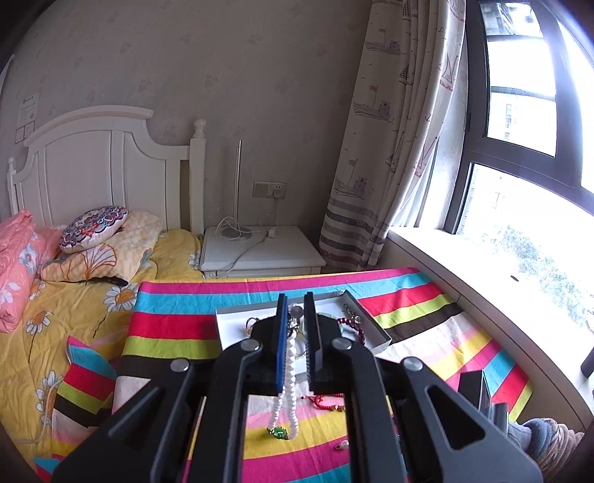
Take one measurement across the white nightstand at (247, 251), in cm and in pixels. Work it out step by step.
Actual span ≈ 52.0 cm
Edge pixels: (201, 252), (316, 250)
Apparent span = √((316 - 201)² + (252 - 250)²) = 115 px
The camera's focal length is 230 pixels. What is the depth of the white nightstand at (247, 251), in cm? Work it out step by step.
Depth = focal length × actual span / apparent span = 230 × 52.0 / 115 = 104.0 cm
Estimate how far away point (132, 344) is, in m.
0.30
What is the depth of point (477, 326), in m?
0.45
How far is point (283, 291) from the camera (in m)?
0.53
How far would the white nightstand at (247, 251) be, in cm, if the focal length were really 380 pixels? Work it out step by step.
Depth = focal length × actual span / apparent span = 380 × 52.0 / 115 = 171.8 cm
